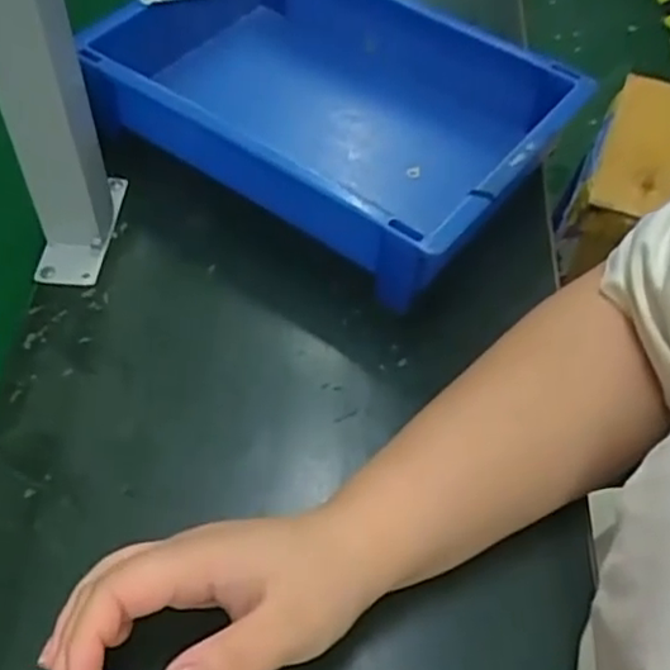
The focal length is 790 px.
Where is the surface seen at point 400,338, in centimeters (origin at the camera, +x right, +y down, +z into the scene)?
(4.0, 0.2, 48.9)

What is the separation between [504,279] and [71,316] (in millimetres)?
290

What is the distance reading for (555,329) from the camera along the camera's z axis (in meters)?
0.412

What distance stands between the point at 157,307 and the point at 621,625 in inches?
12.59

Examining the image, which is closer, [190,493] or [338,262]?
[190,493]

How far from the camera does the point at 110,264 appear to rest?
1.698ft

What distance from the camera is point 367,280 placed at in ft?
1.649

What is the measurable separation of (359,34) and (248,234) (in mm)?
196

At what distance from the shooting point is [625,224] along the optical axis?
0.979 metres

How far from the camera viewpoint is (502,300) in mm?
545

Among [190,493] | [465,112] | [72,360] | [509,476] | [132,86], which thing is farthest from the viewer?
[465,112]

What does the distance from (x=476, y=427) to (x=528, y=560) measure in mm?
76

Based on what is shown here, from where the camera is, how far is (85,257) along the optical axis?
51.0cm

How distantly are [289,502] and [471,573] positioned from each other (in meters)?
0.105

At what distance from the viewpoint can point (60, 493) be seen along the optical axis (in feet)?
1.343

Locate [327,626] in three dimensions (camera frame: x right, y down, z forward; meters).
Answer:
(-0.003, 0.119, 0.318)

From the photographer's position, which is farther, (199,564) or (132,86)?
(132,86)

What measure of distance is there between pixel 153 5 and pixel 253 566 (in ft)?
1.470

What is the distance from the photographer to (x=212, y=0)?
24.63 inches

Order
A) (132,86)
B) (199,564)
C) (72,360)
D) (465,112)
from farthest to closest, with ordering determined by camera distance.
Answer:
(465,112)
(132,86)
(72,360)
(199,564)

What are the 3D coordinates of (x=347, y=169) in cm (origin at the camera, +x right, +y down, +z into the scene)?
(0.8, -11.6, 55.4)

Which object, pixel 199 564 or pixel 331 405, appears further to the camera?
pixel 331 405

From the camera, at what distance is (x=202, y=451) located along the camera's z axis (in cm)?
43.2
